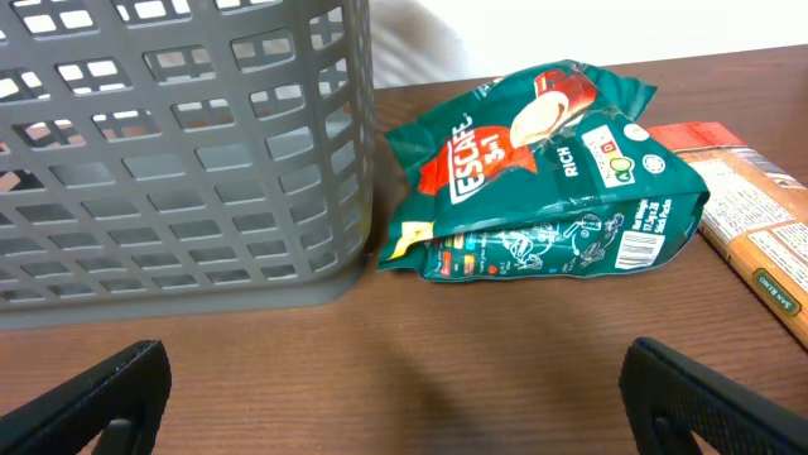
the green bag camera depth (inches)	9.9
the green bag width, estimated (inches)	9.1
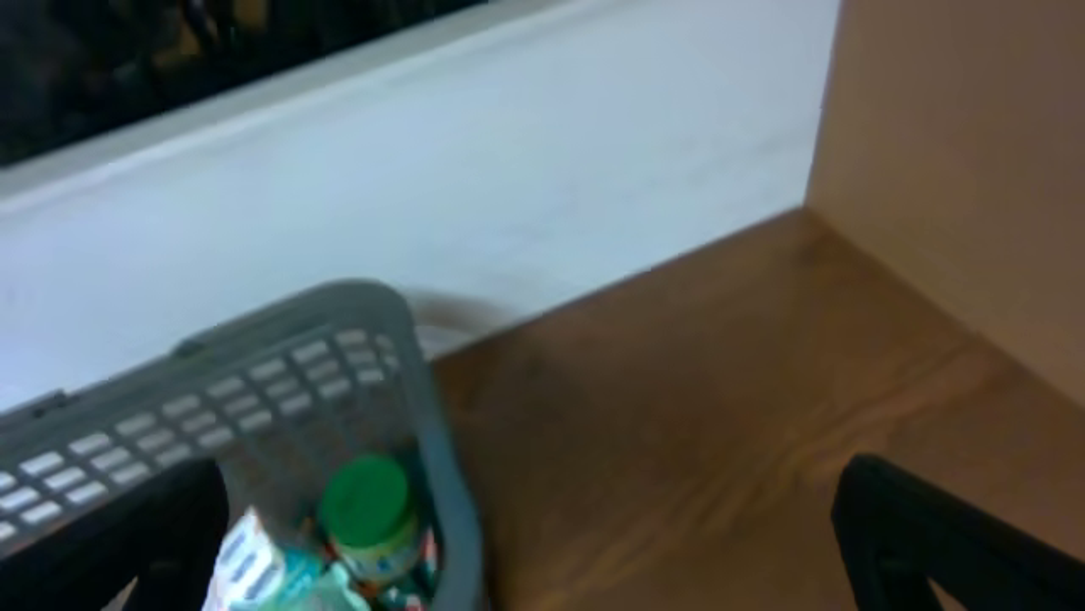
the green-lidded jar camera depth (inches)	16.2
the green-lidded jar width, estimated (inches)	2.6
